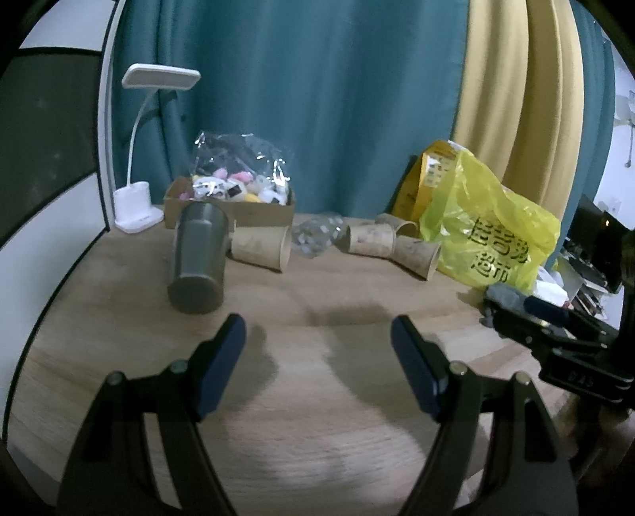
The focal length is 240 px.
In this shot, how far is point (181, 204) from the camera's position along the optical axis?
40.1 centimetres

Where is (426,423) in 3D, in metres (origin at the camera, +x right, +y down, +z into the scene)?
(0.125, 0.185, 0.206)

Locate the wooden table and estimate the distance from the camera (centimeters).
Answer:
[318, 397], 22.7 centimeters

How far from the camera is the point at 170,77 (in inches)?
10.51

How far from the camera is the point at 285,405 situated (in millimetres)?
213

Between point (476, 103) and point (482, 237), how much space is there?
1.447 feet

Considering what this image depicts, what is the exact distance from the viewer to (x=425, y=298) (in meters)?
0.399

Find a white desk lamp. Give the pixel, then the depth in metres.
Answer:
(137, 210), 0.413 metres

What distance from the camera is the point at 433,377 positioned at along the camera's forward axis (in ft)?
0.231

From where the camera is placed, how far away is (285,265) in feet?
1.337

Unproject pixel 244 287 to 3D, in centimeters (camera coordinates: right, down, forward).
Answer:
(-10.3, 4.2, 34.7)

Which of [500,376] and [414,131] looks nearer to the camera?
[500,376]

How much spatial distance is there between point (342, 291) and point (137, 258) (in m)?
0.356

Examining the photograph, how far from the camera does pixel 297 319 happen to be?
31.6cm

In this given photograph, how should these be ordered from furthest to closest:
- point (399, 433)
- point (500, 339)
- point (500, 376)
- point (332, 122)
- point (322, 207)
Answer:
point (322, 207) > point (332, 122) > point (500, 339) > point (500, 376) > point (399, 433)

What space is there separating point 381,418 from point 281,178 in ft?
1.530

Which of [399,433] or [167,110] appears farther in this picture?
[167,110]

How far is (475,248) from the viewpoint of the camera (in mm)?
440

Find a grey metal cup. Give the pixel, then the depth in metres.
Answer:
[197,260], 0.265 metres

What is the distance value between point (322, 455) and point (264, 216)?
402 millimetres
